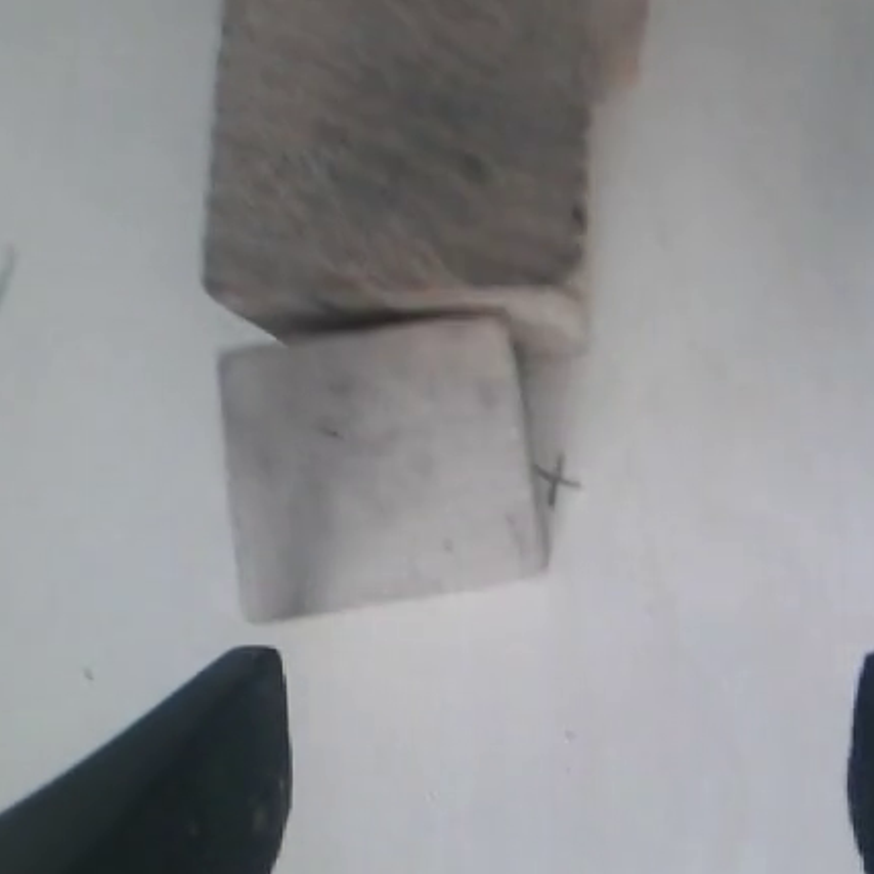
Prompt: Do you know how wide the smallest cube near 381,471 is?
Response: 4.0 cm wide.

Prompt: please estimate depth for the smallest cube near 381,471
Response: The smallest cube near 381,471 sits about 13.5 cm away.

